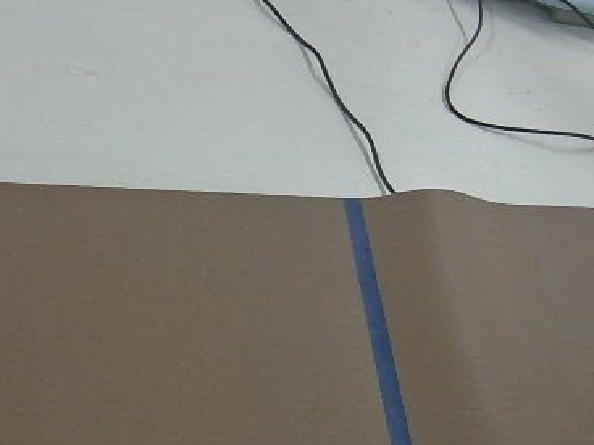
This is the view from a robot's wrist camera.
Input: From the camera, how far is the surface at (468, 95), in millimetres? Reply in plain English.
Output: Seen from the camera, the surface at (468, 95) lies at a depth of 682 millimetres.
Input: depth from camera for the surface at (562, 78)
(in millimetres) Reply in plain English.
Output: The distance from the camera to the surface at (562, 78) is 727 millimetres.
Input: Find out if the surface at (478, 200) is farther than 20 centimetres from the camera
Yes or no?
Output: Yes
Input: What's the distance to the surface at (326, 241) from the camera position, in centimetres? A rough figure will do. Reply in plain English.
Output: The depth of the surface at (326, 241) is 41 centimetres.
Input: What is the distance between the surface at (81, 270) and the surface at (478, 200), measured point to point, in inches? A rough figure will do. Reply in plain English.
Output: A straight line from the surface at (81, 270) to the surface at (478, 200) would be 9 inches long.
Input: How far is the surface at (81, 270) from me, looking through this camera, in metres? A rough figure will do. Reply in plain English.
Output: In camera coordinates, the surface at (81, 270) has a depth of 0.37 metres.
